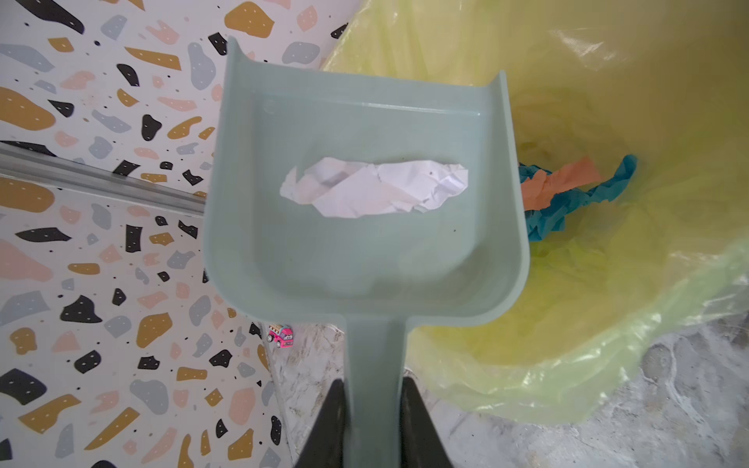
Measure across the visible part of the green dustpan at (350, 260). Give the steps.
Physical span ≈ 11.5 cm
Edges: (204, 241), (524, 283)
Apparent span = sqrt((524 - 204)^2 + (283 - 241)^2) = 323 px
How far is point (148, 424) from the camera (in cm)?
39.2
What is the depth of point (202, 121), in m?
0.458
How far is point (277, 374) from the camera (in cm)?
51.6
